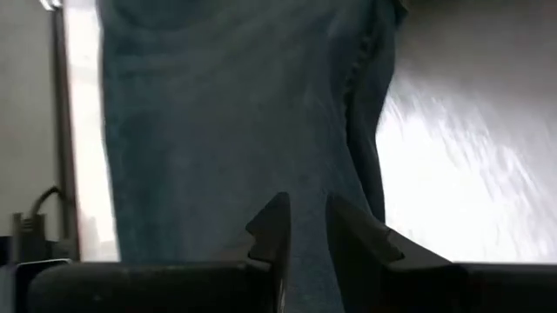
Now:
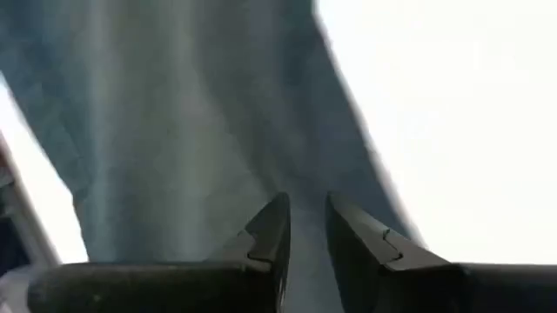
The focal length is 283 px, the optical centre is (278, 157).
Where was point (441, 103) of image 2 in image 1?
out of view
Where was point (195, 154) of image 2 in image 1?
out of view
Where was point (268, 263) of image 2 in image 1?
on the gripper
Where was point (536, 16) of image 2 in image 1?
out of view
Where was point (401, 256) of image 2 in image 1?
on the gripper
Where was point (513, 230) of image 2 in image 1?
out of view
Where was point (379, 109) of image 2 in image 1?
out of view
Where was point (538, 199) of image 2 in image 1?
out of view
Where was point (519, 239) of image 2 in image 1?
out of view
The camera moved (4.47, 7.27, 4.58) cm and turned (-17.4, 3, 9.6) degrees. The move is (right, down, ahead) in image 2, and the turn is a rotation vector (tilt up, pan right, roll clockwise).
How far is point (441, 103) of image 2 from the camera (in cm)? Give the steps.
Same point in image 1: out of view, so can't triangulate
Depth ≈ 15.3 cm
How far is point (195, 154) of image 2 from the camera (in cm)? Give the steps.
Same point in image 1: out of view, so can't triangulate
Depth ≈ 15.8 cm
